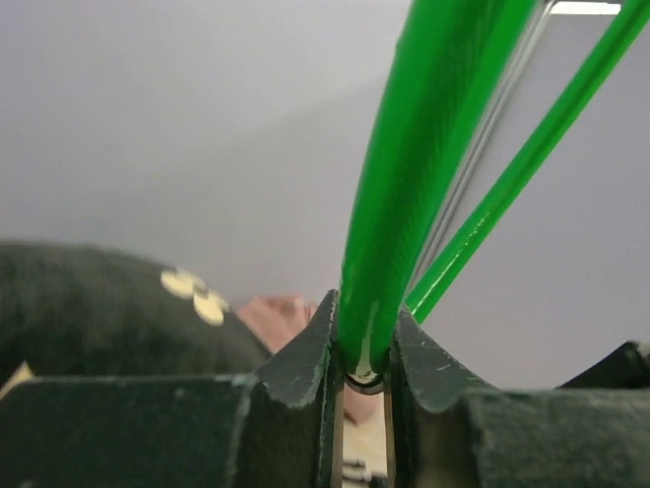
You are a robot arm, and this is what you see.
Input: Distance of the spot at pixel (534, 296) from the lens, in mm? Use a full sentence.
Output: Seen from the camera, the spot at pixel (534, 296) lies at a depth of 909 mm.
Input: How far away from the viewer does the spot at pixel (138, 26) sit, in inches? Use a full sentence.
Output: The spot at pixel (138, 26) sits 24.4 in from the camera.
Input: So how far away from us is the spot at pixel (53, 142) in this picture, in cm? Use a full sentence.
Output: The z-distance from the camera to the spot at pixel (53, 142) is 62.0 cm.
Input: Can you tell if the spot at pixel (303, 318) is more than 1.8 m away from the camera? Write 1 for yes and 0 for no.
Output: 0
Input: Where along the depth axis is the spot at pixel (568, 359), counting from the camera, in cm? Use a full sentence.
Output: The spot at pixel (568, 359) appears at a camera distance of 83.4 cm.
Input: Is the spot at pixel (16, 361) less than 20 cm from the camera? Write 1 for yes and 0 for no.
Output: 0
